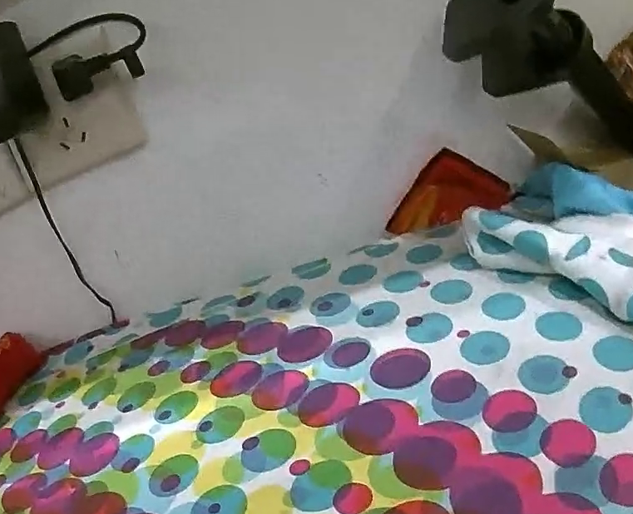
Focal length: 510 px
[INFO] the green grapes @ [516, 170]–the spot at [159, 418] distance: No green grapes in view
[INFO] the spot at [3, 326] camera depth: 34.2 centimeters
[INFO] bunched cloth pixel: [600, 251]
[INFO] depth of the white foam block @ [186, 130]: No white foam block in this image
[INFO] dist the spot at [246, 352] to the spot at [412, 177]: 17.0 centimeters
